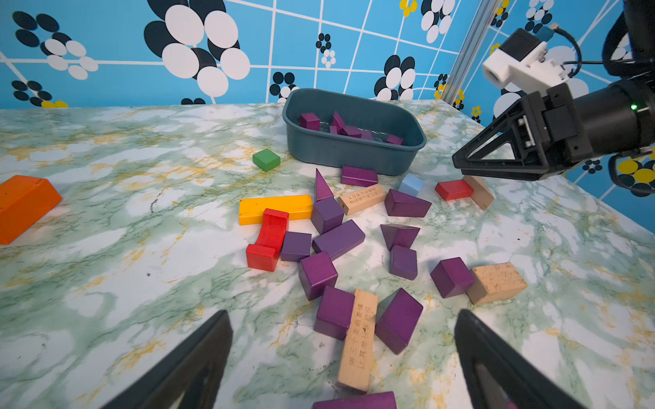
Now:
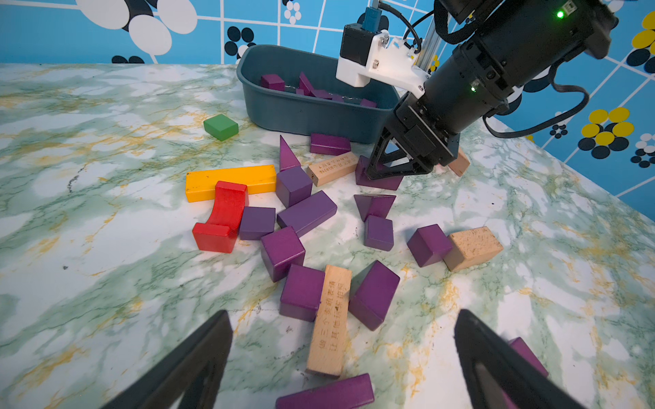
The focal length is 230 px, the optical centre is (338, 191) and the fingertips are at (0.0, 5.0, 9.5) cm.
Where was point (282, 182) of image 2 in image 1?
[318, 212]
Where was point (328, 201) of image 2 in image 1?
[357, 229]
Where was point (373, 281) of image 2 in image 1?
[398, 307]
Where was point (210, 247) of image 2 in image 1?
[257, 266]
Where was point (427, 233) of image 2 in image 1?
[449, 265]
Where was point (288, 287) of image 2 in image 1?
[323, 306]
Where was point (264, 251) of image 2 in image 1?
[302, 272]
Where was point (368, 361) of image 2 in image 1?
[392, 383]
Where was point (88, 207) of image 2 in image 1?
[165, 226]
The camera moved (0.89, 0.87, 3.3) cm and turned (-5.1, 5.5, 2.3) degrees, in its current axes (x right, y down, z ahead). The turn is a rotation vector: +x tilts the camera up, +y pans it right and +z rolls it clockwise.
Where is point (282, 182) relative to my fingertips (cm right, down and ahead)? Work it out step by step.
Same point in image 1: (318, 212)
Lens distortion: small
Without the rotation = (318, 212) rotated by (5.1, -5.5, -2.3) degrees = (296, 193)
Parallax in x = 296 - 282 = 14 px
Pixels from centre = 296 - 338 = -42 px
Depth = (focal length * move right - pixels from centre * move ahead) / parallax = (230 * 0.89 - (-42) * 3.3) / 14 = (204.7 - (-138.6)) / 14 = 343.3 / 14 = 24.5 cm
Right of the camera = (x - centre x) * depth / focal length = (282 - 338) * 24.5 / 230 = -6.0 cm
Down from the camera = (y - centre y) * depth / focal length = (182 - 191) * 24.5 / 230 = -1.0 cm
From the fingertips = (right, down, depth) - fingertips = (-6.0, -1.0, 24.5) - (0.0, 5.0, 9.5) = (-6.0, -6.0, 15.0) cm
Between the fingers? no
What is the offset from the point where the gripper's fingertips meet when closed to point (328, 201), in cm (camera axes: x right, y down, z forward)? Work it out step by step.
Same point in image 1: (357, 229)
Lens distortion: small
Without the rotation = (357, 229) rotated by (5.1, -5.5, -2.3) degrees = (336, 208)
Parallax in x = 336 - 328 = 8 px, too small to triangulate
Estimated depth ~ 26.3 cm
Right of the camera = (x - centre x) * depth / focal length = (328 - 338) * 26.3 / 230 = -1.1 cm
Down from the camera = (y - centre y) * depth / focal length = (201 - 191) * 26.3 / 230 = 1.1 cm
From the fingertips = (right, down, depth) - fingertips = (-1.1, 1.1, 26.3) - (0.0, 5.0, 9.5) = (-1.1, -3.9, 16.8) cm
Between the fingers? no
